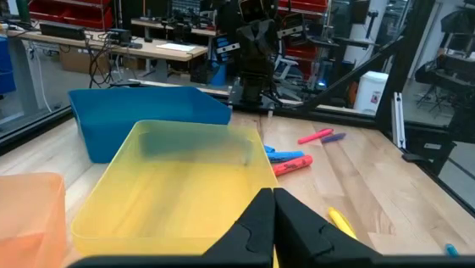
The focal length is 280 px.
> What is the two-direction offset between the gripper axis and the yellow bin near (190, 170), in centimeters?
10.5 centimeters to the left; 11.6 centimeters down
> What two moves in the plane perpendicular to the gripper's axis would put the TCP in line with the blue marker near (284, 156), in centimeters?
5.1 centimeters to the right; 11.6 centimeters down
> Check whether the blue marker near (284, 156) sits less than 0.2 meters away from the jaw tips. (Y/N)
N
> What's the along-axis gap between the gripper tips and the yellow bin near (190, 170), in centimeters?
Roughly 30.2 centimeters
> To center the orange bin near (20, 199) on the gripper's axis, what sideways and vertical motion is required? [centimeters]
23.5 centimeters to the left; 7.7 centimeters down
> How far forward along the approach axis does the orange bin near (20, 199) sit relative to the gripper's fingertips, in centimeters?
Roughly 13.8 centimeters
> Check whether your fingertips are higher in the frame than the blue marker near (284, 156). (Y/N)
N
